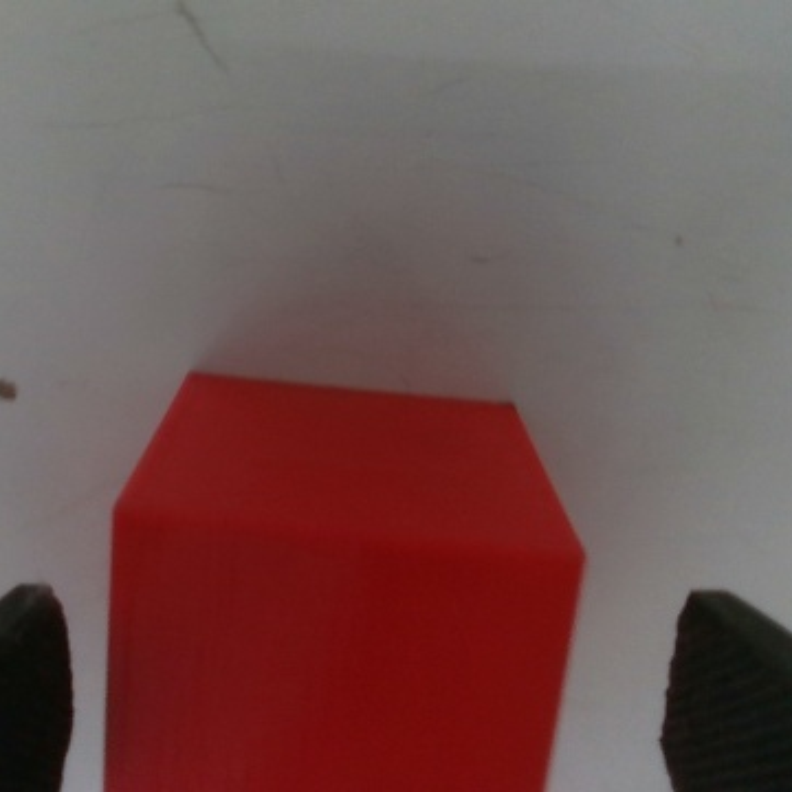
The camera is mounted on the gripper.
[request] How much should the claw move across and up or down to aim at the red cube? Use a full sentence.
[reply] To line the gripper up with the red cube, it should move 0.3 centimetres to the left and 1.8 centimetres up.
